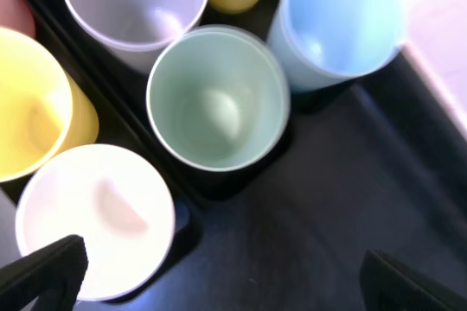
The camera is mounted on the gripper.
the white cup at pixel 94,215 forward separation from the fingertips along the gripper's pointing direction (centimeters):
5.1
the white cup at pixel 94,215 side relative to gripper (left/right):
left
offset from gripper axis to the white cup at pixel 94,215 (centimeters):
left: 7.2; down: 2.5
